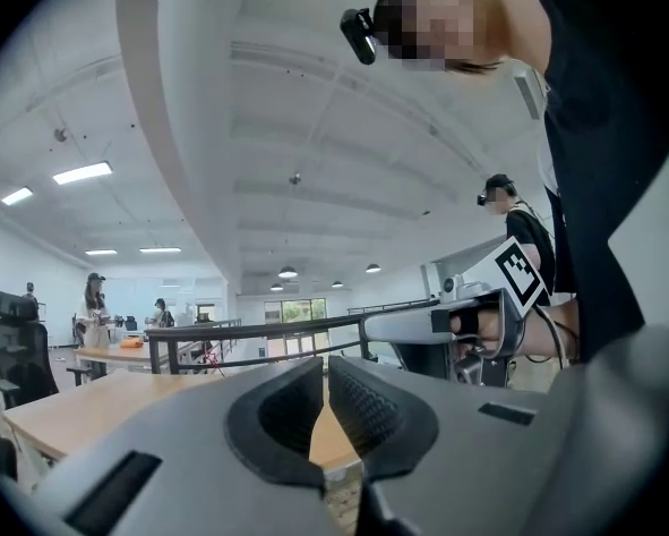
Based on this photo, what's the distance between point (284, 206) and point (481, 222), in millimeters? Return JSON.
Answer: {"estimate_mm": 5587}
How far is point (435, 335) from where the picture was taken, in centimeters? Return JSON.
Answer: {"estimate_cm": 13.0}
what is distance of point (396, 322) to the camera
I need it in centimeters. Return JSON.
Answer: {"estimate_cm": 14.3}
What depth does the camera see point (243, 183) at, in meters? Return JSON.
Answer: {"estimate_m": 3.002}
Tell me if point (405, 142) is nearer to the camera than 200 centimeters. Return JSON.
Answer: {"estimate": false}
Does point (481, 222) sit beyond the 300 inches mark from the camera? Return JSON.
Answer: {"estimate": false}
